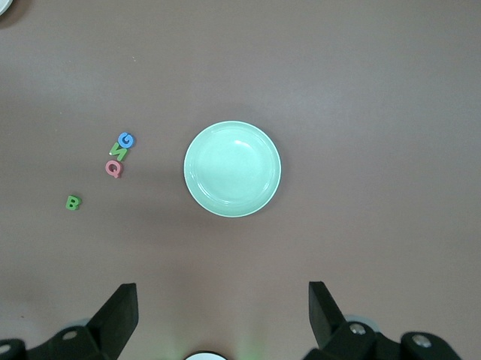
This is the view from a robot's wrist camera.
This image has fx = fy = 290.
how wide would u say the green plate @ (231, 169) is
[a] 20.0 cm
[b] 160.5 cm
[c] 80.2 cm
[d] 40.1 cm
a
